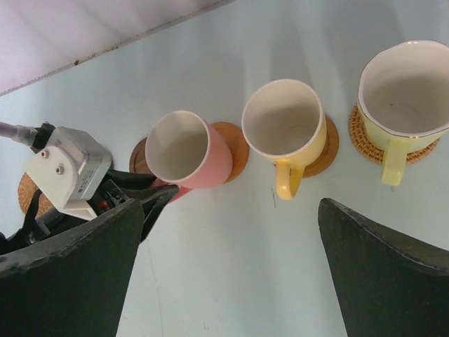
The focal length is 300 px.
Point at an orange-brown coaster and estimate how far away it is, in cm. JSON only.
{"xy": [356, 129], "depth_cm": 36.3}
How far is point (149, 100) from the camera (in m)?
0.502
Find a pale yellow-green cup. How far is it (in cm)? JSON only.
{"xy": [417, 76], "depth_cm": 27.8}
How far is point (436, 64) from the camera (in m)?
0.253
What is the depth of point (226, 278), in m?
0.399
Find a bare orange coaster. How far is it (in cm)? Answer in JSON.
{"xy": [229, 131], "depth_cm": 42.9}
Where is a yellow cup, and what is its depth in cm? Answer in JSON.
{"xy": [283, 119], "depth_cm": 35.4}
